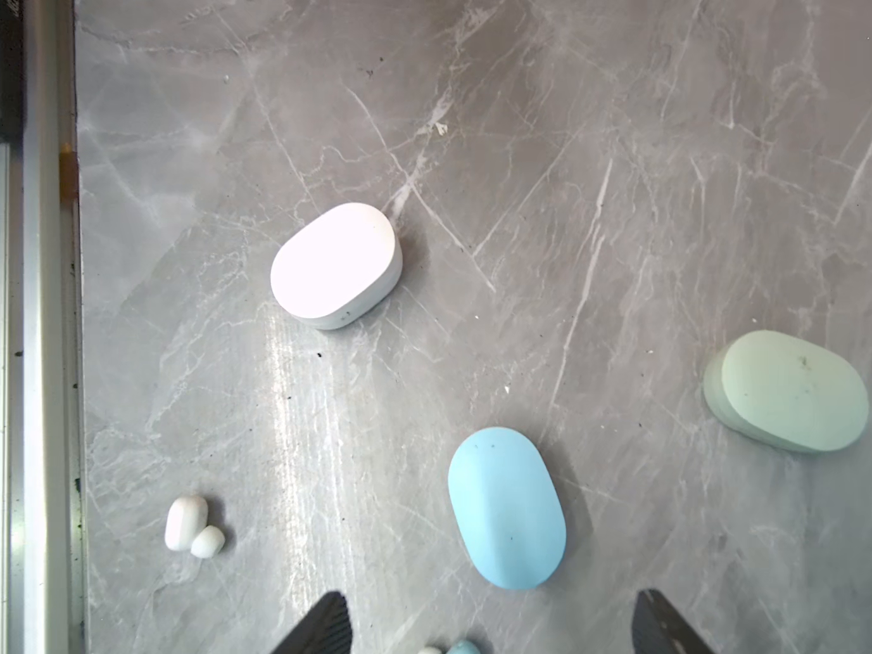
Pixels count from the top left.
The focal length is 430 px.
**Question:** Is the gripper's right side, from the camera's view, the side facing the lone white earbud at (x=184, y=523)?
A) no
B) yes
**Answer:** A

**Question:** For the lone white earbud at (x=184, y=523) to switch to the other side of the gripper, must it move right or left in the camera's view?
A) left
B) right
**Answer:** B

